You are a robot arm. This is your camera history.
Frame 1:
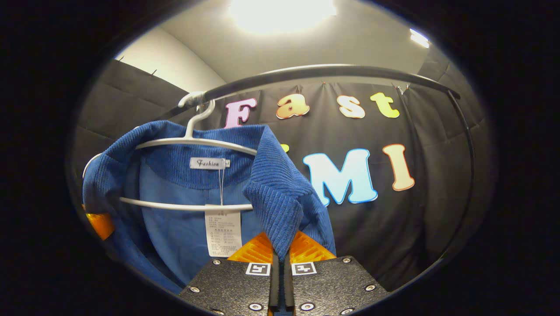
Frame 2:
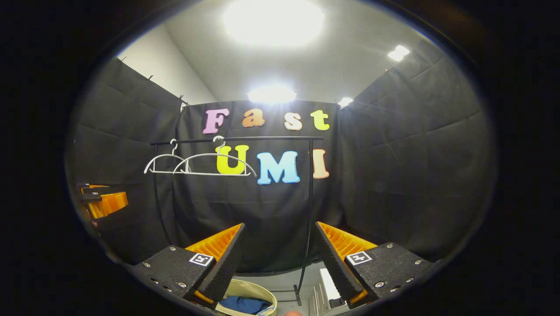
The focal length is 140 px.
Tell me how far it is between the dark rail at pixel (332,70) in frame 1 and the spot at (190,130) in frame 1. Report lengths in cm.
Around 19.8cm
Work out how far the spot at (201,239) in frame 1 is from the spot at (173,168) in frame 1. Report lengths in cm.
Around 12.0cm
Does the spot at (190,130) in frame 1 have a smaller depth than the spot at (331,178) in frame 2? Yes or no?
Yes
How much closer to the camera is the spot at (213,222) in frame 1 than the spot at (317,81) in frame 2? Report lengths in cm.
217.8cm
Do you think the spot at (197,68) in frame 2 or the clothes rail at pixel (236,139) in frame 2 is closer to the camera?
The clothes rail at pixel (236,139) in frame 2
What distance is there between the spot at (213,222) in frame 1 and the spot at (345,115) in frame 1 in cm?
Around 86.5cm
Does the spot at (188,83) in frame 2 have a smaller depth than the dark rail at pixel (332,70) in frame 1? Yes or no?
No
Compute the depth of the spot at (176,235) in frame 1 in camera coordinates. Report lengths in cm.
Around 12.7cm
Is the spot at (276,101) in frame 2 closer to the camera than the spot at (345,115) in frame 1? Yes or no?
No
